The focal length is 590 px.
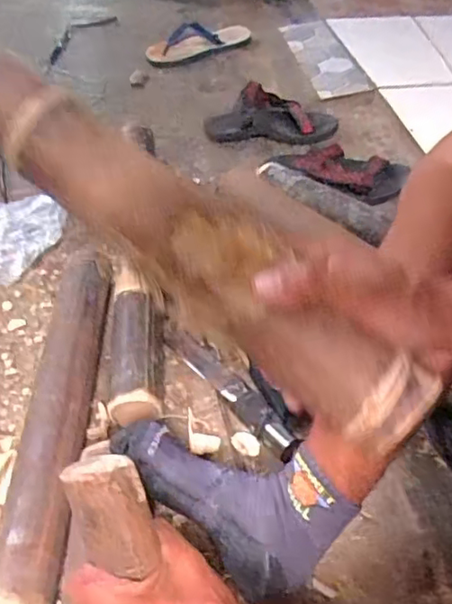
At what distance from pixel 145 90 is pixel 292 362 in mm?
1160

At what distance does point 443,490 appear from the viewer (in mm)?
638

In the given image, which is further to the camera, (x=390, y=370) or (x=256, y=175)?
(x=256, y=175)

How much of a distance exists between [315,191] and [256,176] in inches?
3.92

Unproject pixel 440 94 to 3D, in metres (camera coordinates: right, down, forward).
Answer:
(0.451, -0.436, 1.231)

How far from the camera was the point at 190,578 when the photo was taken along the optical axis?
400 mm

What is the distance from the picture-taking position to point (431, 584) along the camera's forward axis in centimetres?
59.2

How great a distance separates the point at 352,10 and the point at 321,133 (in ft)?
2.032

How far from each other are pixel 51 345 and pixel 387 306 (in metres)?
0.476

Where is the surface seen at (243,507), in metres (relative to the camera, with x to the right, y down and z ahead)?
(0.016, 0.186, 0.541)

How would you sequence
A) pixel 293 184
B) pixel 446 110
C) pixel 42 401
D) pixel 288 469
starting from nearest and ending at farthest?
1. pixel 288 469
2. pixel 42 401
3. pixel 293 184
4. pixel 446 110

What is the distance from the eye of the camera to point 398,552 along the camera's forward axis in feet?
2.003

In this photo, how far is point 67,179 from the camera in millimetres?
366

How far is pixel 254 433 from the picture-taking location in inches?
26.76

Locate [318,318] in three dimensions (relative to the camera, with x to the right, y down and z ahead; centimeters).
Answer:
(5.2, 0.9, 33.4)

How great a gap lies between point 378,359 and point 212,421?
0.392 m

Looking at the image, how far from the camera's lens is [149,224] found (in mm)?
354

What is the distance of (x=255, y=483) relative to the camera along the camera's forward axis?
0.542 m

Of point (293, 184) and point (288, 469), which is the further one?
point (293, 184)

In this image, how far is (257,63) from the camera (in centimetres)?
137.3

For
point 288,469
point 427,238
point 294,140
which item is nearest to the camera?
point 427,238

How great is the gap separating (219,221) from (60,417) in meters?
0.378
